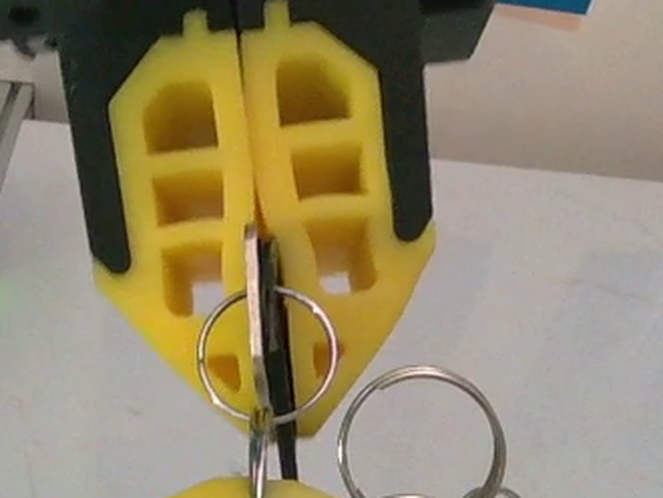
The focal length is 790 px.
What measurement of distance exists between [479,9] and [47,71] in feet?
1.957

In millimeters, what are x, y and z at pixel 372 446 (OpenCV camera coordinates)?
(20, 101, 410)

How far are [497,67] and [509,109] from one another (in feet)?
0.157

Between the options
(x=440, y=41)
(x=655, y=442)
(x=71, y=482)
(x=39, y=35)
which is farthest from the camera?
(x=655, y=442)

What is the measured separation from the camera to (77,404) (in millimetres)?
384

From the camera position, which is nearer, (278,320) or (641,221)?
(278,320)

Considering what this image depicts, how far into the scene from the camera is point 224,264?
119mm

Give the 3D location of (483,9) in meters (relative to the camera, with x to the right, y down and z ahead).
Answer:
(0.029, -0.047, 0.157)

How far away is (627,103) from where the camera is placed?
80.7 cm

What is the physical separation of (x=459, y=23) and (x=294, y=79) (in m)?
0.056

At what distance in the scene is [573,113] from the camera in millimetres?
800

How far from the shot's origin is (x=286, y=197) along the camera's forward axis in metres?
0.116

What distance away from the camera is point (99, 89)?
114 millimetres

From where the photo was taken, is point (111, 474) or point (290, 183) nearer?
point (290, 183)

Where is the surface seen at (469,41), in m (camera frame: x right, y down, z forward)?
(0.028, -0.043, 0.167)

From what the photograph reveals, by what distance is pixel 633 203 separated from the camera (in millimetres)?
732

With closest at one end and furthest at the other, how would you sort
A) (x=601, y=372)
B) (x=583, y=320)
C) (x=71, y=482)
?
(x=71, y=482), (x=601, y=372), (x=583, y=320)

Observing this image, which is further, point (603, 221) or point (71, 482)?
point (603, 221)

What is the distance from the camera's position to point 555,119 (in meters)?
0.801

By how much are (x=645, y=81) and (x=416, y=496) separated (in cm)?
64.2

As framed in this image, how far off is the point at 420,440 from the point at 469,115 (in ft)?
1.421

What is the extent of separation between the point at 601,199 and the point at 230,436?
45.9cm

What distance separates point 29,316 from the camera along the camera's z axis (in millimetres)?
430
